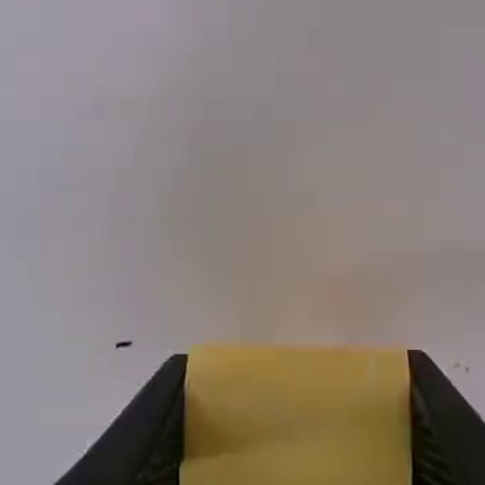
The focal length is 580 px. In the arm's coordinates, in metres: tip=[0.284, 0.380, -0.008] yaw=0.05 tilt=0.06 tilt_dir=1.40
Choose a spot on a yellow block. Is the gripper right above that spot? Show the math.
Yellow block: at (296, 432)
Where the gripper would land: (304, 385)
Gap right in the image ≈ -0.001 m
Gap up in the image ≈ 0.005 m, ignoring height (the point only appears below the landing spot because of the viewpoint)
Image right, in the arm's axes = (cos(yaw), sin(yaw)) = (cos(0.05), sin(0.05)) = (0.999, 0.050)
Image up, in the arm's axes = (-sin(yaw), cos(yaw)) = (-0.050, 0.999)
Move = gap right · image right + gap up · image up = -0.001 · (0.999, 0.050) + 0.005 · (-0.050, 0.999) = (-0.001, 0.005) m
New position = tip + move = (0.284, 0.380) + (-0.001, 0.005) = (0.283, 0.385) m
Length of the move = √((-0.001)² + 0.005²) = 0.005 m
Lined up (within 0.02 m)? 0.005 < 0.02, so yes
